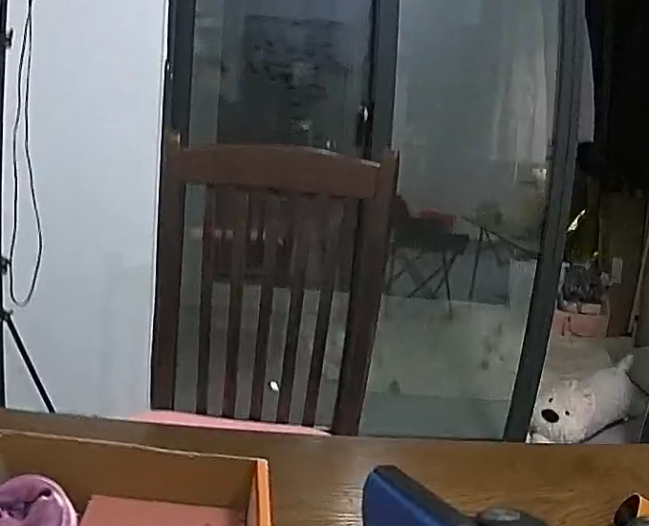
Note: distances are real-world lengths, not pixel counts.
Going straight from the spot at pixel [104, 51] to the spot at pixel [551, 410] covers 181.3 cm.
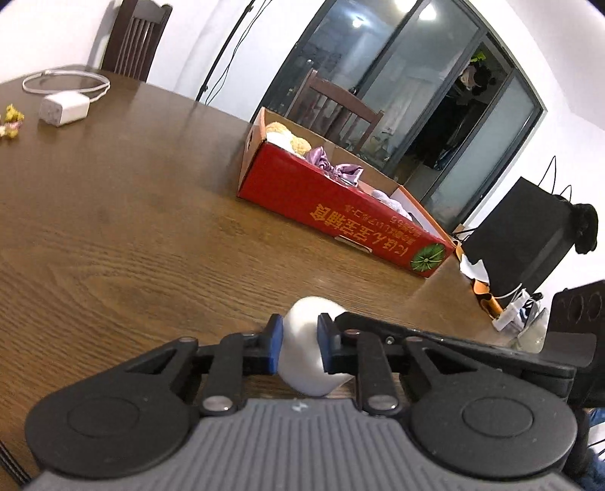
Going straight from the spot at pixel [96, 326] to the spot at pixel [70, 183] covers 14.2 cm.
